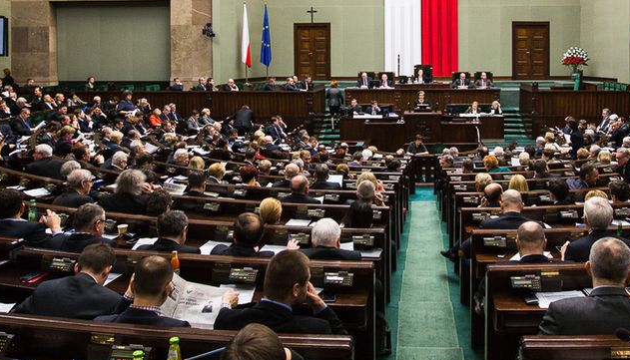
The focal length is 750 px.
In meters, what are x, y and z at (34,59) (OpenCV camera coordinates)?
(-8.02, -3.54, 22.94)

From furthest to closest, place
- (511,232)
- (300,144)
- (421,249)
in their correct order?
(300,144), (421,249), (511,232)

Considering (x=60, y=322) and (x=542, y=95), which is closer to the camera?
(x=60, y=322)

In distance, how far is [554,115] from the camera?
1802 cm

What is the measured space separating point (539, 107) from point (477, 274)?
45.1 ft

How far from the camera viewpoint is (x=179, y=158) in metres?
10.7

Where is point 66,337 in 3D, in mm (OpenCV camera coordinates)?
(-1023, 655, 3374)

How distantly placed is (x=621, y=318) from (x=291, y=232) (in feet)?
9.92

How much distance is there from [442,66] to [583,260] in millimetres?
20393

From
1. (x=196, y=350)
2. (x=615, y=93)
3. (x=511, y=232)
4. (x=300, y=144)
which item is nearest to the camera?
(x=196, y=350)

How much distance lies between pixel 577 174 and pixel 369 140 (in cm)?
825

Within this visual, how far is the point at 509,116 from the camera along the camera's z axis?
19.5 m

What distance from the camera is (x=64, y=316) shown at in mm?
3779

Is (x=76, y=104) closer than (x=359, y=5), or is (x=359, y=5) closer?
(x=76, y=104)

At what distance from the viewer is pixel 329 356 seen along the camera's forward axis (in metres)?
3.12

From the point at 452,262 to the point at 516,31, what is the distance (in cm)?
1783

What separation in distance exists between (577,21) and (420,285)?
1911cm

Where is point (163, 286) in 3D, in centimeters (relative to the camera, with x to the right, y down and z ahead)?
(-67, 48, 356)

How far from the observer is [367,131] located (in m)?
17.0

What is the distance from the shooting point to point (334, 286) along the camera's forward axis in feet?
14.3

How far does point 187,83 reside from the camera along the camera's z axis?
72.1 ft

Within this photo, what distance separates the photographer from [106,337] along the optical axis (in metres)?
3.28
